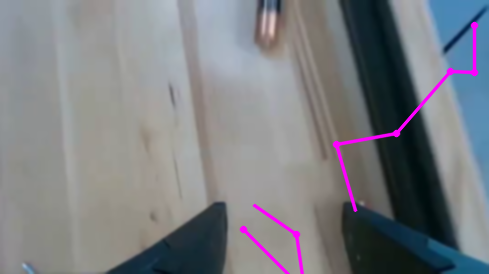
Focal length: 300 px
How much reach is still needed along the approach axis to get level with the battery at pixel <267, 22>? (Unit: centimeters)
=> 8.7 centimetres
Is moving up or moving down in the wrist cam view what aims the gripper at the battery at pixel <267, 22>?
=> up
